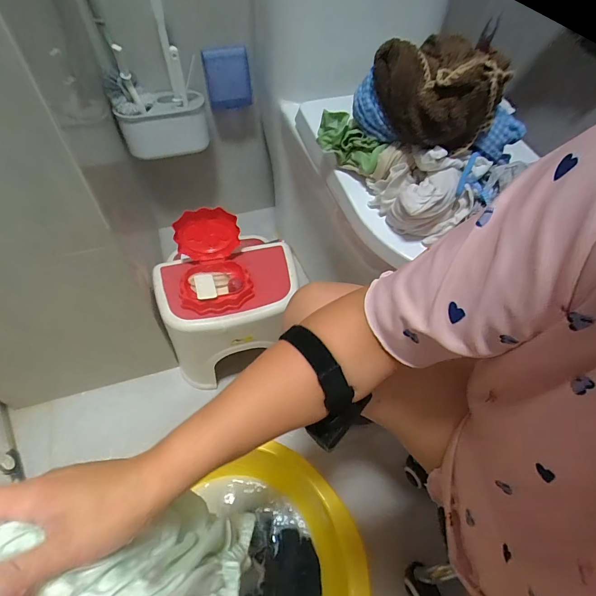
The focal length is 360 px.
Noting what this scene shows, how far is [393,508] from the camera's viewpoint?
2.247 ft

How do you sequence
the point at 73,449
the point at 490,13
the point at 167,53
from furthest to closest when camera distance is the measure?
the point at 490,13, the point at 73,449, the point at 167,53

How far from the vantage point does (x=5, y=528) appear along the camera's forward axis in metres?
0.22

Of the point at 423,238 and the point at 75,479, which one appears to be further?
the point at 423,238

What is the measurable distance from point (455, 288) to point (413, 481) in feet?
1.94

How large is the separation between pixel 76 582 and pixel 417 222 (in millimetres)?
474

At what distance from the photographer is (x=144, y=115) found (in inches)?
29.43

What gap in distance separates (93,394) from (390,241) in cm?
71.5

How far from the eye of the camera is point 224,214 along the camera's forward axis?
68.0 cm

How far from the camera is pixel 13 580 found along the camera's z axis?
0.623 ft

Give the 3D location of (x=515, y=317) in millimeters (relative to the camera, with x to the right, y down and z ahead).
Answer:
(141, 13, 232)

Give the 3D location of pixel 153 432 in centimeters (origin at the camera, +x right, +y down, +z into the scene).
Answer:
(-33.8, 31.6, 84.1)

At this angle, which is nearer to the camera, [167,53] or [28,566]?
[28,566]

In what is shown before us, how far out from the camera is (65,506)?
0.22 meters

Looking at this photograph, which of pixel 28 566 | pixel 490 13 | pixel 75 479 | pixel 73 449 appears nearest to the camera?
pixel 28 566

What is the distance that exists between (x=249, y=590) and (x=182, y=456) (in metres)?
0.48

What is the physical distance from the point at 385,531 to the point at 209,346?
0.48 meters

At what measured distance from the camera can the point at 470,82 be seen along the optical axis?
383mm

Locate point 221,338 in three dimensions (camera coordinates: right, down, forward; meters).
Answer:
(-0.142, 0.074, 0.662)

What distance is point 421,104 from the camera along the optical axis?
40.5cm

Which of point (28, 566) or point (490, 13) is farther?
point (490, 13)

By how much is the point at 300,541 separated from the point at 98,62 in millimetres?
953

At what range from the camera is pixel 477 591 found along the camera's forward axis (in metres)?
0.36
